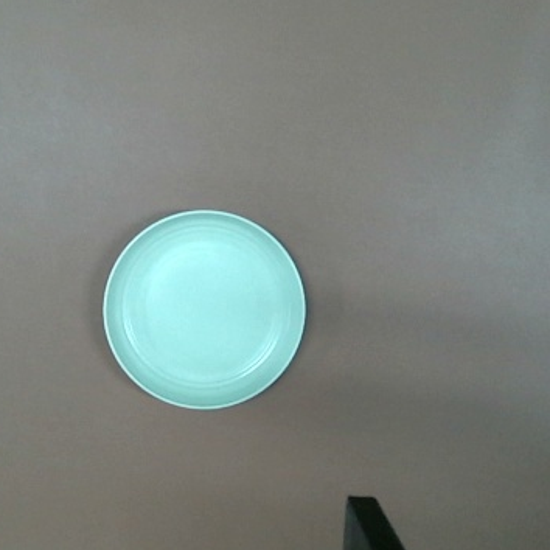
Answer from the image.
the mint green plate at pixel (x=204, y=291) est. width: 0.200 metres
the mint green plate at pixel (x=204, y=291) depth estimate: 0.616 metres
